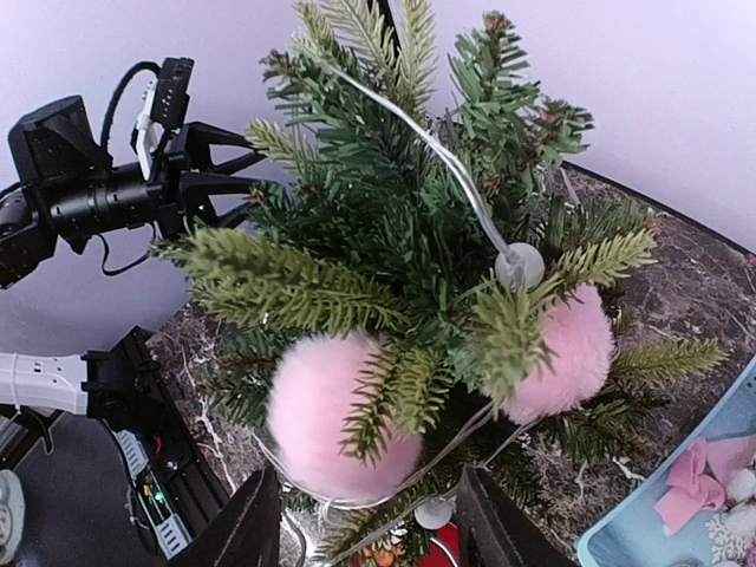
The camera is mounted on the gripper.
Taking the pink pom-pom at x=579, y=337 as reference, does the pink felt bow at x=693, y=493 lie to the right or left of it in the picture? -> Right.
For the gripper to distance itself from the light blue basket at x=629, y=538, does it need to move left or right? -> Left.
Picture-wise, is the pink felt bow up or down from the pink pom-pom? -> Down.
Image question: is the pink pom-pom up or down from the light blue basket at x=629, y=538? -> Up.
To reach where the pink pom-pom sits, must the pink felt bow move closer to the camera or farther from the camera? -> Closer.
In camera depth, does carrying the light blue basket at x=629, y=538 to the pink pom-pom take it farther from the lens or closer to the lens? -> Closer.
